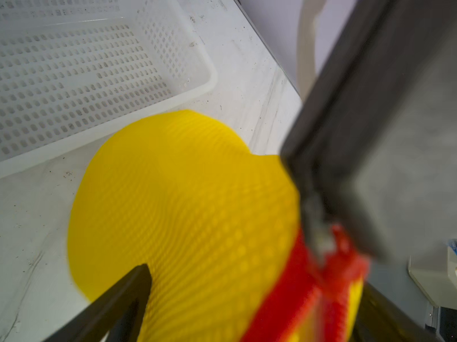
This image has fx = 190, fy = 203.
what's the side-to-side gap from the fingers to the white perforated basket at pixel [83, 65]
a) right 27.8 centimetres
b) left 27.8 centimetres
b) left 27.8 centimetres
Along the tool's pointing axis, how far past the tip is the white perforated basket?
a) 64.9 centimetres
b) 14.6 centimetres
c) 30.8 centimetres
d) 136.8 centimetres
c) 30.8 centimetres
on the wrist cam picture how far up or down is the white perforated basket from where the fingers aim
a) down 8.6 centimetres
b) up 8.6 centimetres
b) up 8.6 centimetres
